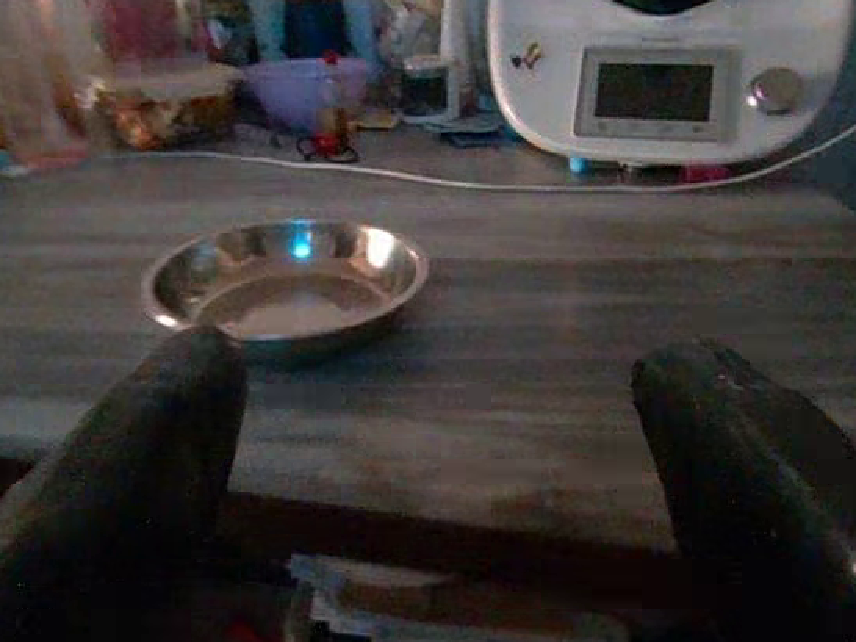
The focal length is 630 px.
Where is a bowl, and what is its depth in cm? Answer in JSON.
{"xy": [299, 287], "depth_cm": 34.6}
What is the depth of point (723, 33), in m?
0.510
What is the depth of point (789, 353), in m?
0.293
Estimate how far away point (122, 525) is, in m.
0.062
